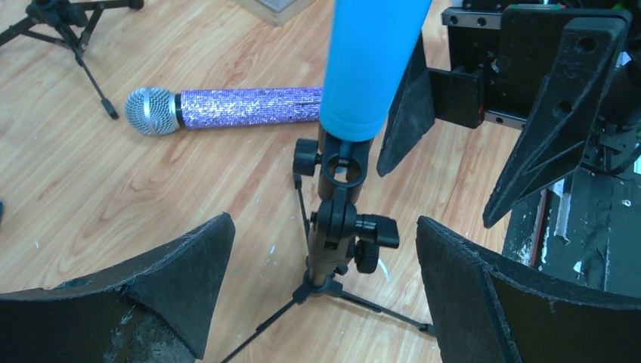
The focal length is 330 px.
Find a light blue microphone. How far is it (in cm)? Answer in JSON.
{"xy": [377, 26], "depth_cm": 11.3}
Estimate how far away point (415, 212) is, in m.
0.35
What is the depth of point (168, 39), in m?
0.43
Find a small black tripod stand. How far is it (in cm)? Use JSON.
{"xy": [65, 17], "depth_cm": 34.7}
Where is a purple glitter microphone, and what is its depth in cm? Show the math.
Position in the image: (161, 111)
Endpoints: (223, 89), (223, 127)
Span in the image = 127 − 89 = 38 px
Physical span ≈ 4.0 cm
Distance = focal length × physical span ÷ span in the image = 330 × 4.0 ÷ 38 = 34.7 cm
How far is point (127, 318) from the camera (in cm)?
6.9
